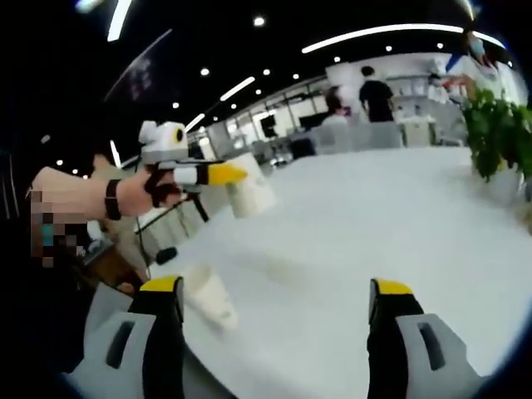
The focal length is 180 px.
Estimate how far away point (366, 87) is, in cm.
180.5
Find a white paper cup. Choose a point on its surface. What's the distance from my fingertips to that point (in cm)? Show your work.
Where the fingertips would meet: at (289, 273), depth ≈ 12.8 cm
White paper cup: at (252, 195), depth ≈ 24.8 cm
Ahead = object depth − fingertip depth = 24.8 − 12.8 = 12.0 cm
Right of the fingertips ≈ -4.4 cm
Down from the fingertips ≈ -6.4 cm
Total distance = √(ahead² + right² + down²) = √(12.0² + (-4.4)² + (-6.4)²) = 14.3 cm
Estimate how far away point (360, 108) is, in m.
2.640
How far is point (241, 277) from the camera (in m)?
0.366
